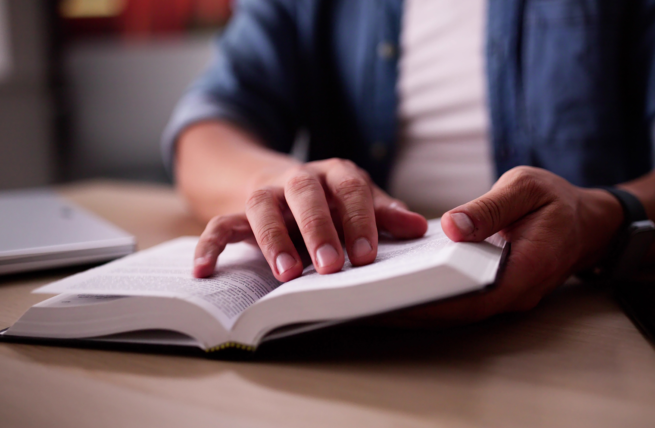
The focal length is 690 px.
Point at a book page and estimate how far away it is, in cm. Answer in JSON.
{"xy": [178, 278], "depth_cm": 39.0}
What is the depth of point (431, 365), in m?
0.350
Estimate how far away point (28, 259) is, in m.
0.473
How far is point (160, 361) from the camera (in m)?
0.355
